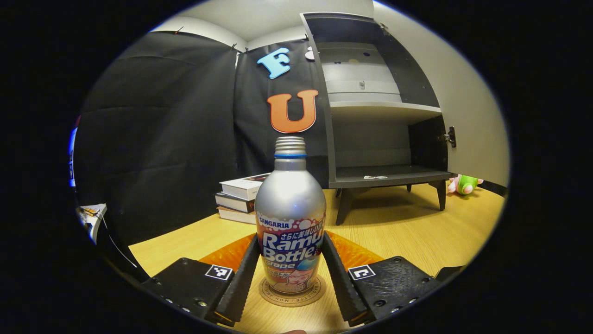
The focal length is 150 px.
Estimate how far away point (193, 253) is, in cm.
19.8
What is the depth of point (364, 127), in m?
0.469
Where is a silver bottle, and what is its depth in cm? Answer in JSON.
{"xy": [289, 218], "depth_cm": 9.4}
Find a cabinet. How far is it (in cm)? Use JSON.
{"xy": [385, 176], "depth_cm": 30.9}
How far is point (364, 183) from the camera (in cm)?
29.0
